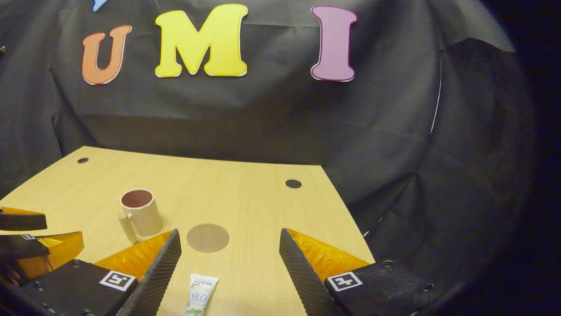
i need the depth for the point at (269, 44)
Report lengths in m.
0.572 metres from the camera.
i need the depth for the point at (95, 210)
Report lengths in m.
0.324 metres from the camera.
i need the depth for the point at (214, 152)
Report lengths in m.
0.742 metres from the camera.
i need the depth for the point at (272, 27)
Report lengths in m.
0.546 metres from the camera.
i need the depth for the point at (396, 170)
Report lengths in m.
0.731 metres from the camera.
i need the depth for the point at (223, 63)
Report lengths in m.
0.598 metres from the camera.
